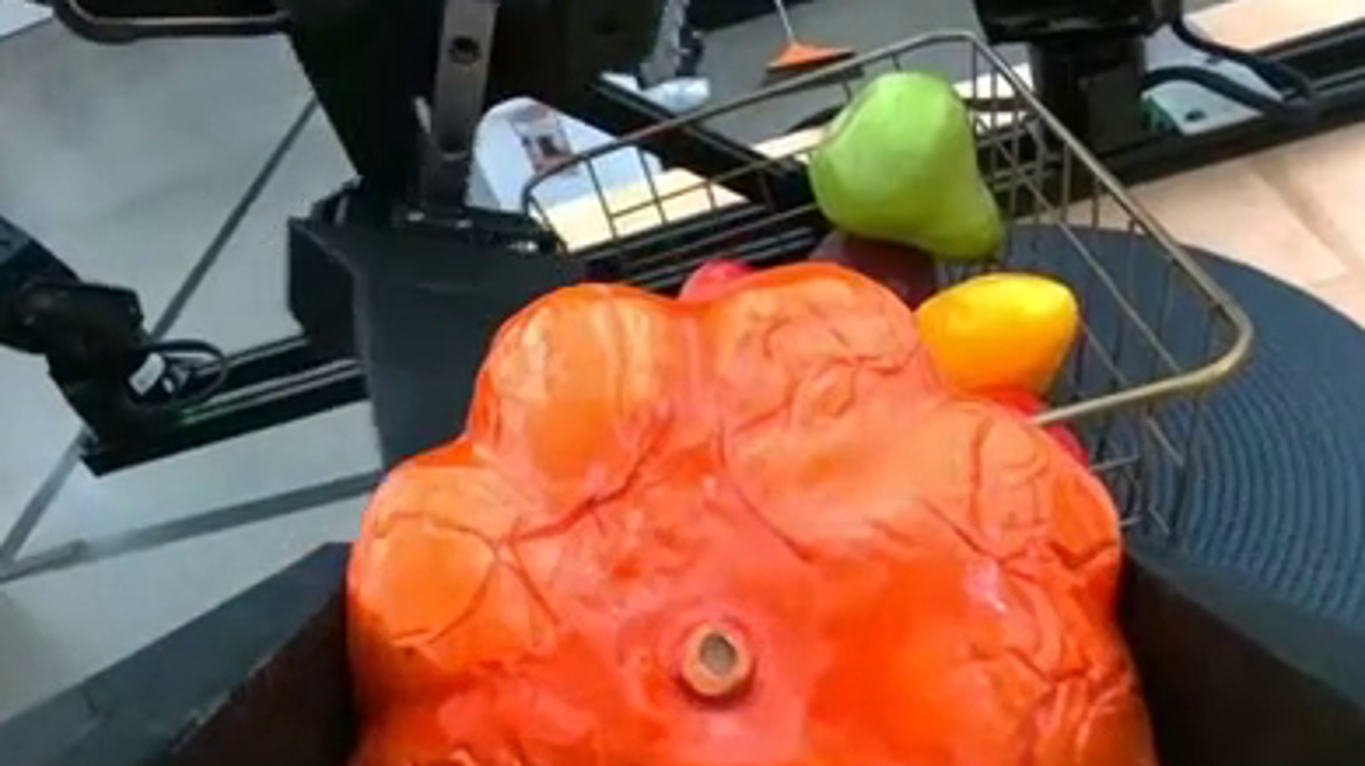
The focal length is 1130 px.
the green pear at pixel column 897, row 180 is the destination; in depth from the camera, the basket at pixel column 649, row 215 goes closer
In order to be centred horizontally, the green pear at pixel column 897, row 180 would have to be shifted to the left.
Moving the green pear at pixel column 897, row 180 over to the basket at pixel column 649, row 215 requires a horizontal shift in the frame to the left.
